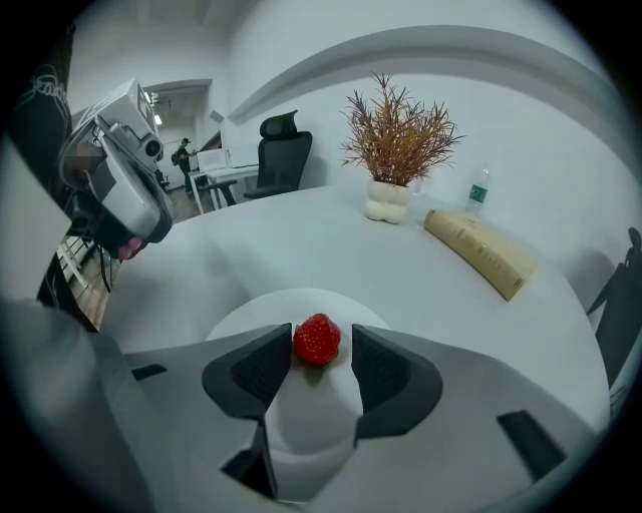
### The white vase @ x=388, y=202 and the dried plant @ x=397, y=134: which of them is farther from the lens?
the white vase

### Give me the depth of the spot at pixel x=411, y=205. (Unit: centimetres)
43.3 cm

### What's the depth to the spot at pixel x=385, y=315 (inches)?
5.0 in

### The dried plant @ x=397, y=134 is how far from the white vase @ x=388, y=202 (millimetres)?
128 mm

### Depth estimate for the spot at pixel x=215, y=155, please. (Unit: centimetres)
131.1 cm

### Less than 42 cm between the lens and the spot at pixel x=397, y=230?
yes

